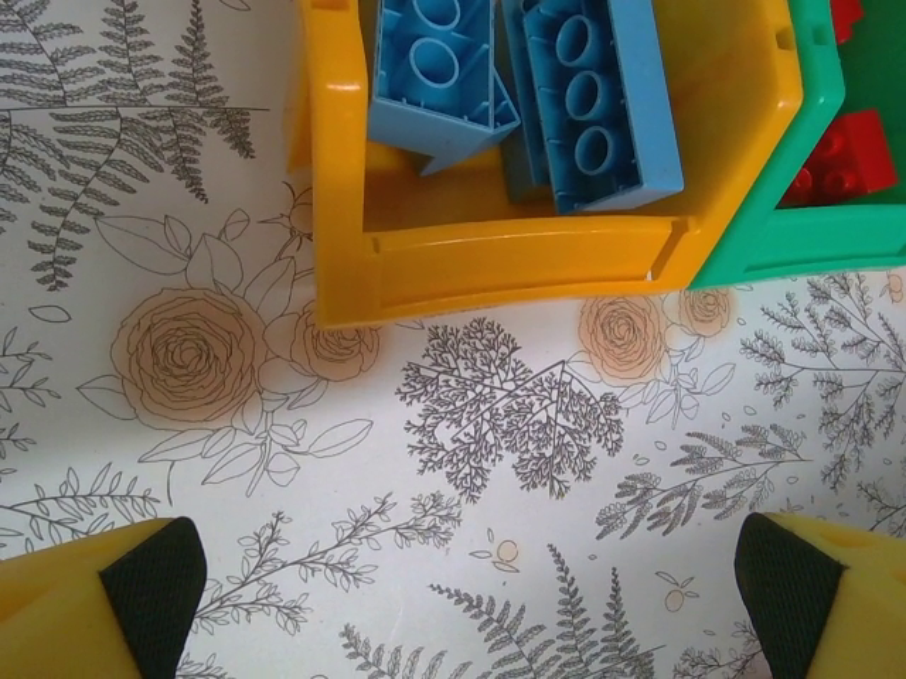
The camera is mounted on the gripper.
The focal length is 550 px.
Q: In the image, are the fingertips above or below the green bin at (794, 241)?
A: Below.
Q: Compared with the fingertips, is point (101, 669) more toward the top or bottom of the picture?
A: Bottom.
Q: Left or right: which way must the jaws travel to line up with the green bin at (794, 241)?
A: Right.
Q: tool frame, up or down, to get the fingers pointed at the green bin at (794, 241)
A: Up.
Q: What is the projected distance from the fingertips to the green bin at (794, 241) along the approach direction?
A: Around 110 millimeters.
